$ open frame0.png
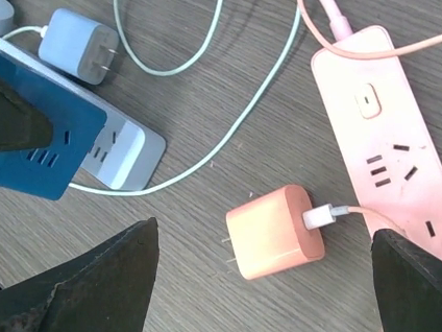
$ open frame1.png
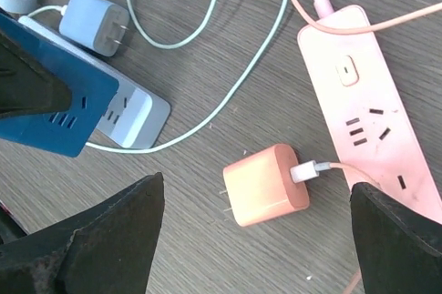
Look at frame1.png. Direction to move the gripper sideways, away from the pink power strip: left.
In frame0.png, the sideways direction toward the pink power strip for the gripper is right.
